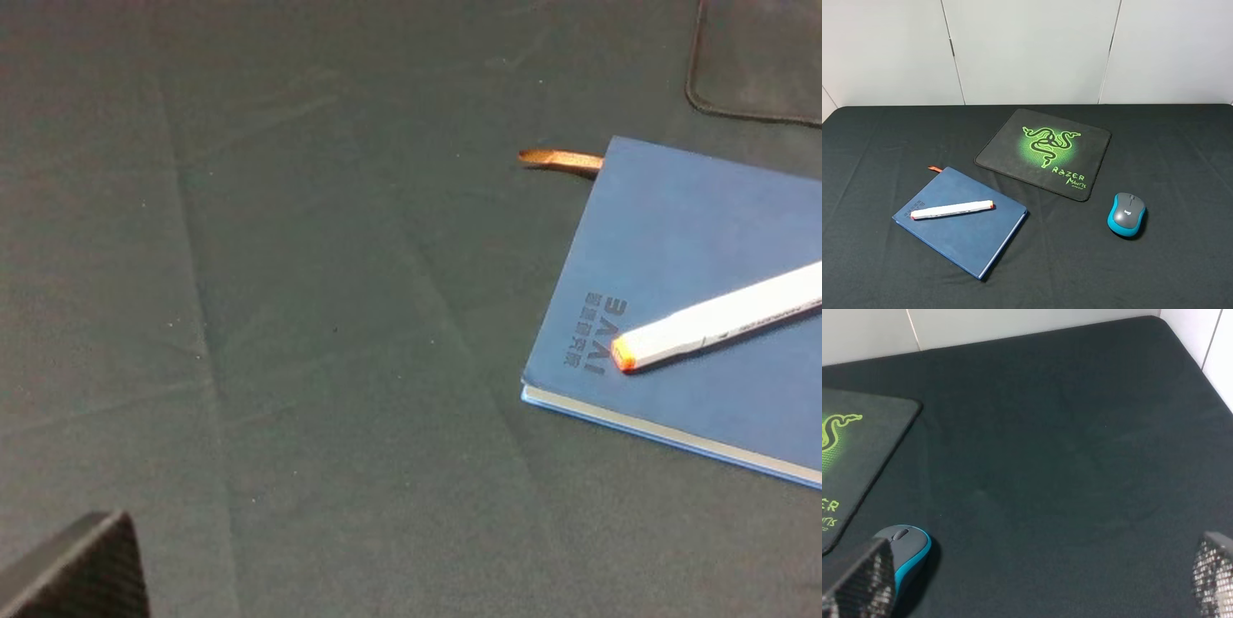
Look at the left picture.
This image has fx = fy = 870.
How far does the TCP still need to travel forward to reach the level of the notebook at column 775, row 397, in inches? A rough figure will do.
9 in
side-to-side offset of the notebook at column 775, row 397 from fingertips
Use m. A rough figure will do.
right: 0.13 m
